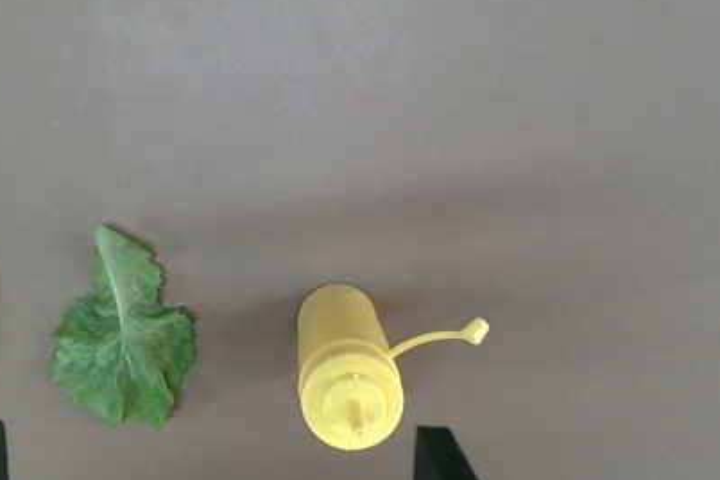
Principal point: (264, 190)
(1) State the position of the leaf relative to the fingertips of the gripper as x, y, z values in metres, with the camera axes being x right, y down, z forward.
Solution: [-0.102, 0.070, 0.406]
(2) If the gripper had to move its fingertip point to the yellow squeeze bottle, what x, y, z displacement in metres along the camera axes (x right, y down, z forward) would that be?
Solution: [0.062, 0.049, 0.246]
